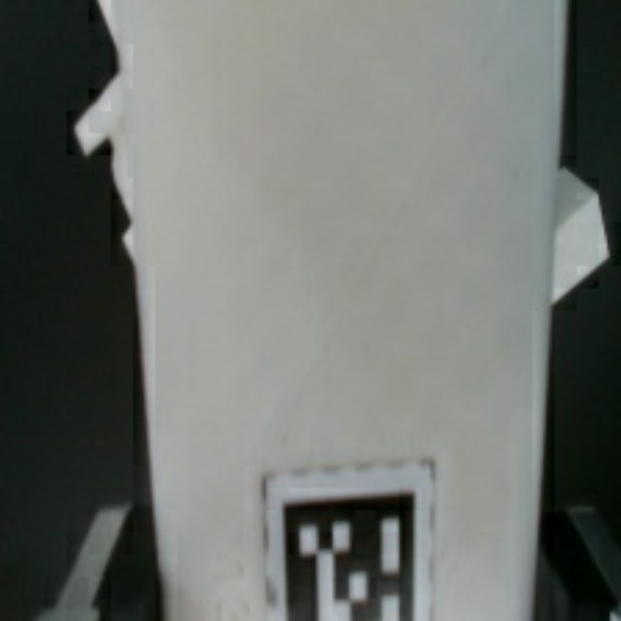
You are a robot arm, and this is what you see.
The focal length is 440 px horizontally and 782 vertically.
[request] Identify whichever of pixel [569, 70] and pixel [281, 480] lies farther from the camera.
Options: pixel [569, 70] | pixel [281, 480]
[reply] pixel [569, 70]
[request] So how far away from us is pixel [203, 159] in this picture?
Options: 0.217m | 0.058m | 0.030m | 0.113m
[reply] 0.058m
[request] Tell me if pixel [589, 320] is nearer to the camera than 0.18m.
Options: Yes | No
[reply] No
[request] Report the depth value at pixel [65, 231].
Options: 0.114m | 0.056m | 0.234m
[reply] 0.234m
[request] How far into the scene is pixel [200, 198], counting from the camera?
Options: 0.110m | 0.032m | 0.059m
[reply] 0.059m
